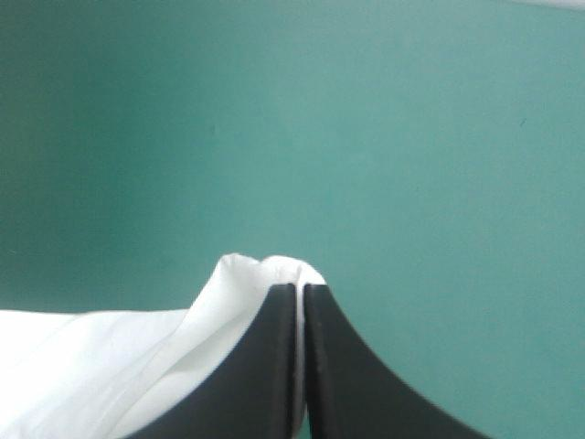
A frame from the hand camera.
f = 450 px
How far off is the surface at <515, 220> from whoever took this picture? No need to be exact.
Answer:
approximately 303 mm
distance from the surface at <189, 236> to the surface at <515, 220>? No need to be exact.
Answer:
approximately 216 mm
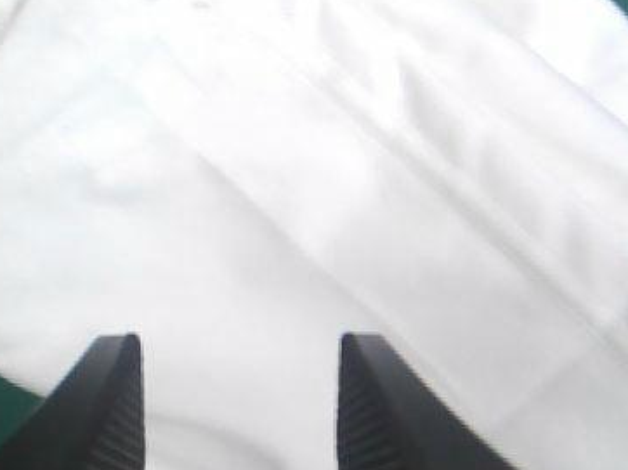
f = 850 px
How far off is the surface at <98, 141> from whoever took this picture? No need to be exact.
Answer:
approximately 267 mm
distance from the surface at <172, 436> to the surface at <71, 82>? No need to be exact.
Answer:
approximately 116 mm
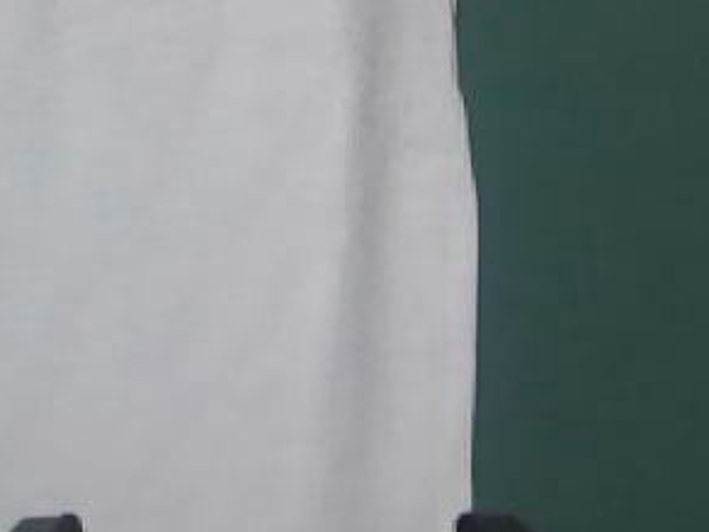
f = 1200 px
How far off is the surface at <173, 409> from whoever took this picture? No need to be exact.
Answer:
approximately 278 mm
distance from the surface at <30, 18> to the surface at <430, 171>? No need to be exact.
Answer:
approximately 120 mm
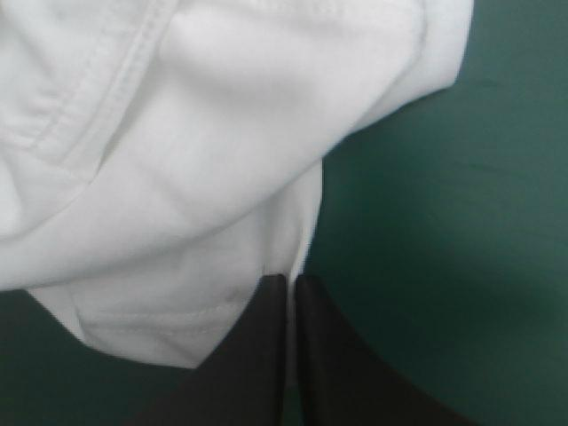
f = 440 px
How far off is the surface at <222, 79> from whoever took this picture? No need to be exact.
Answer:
approximately 96 mm
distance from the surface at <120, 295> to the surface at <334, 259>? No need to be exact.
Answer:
approximately 61 mm
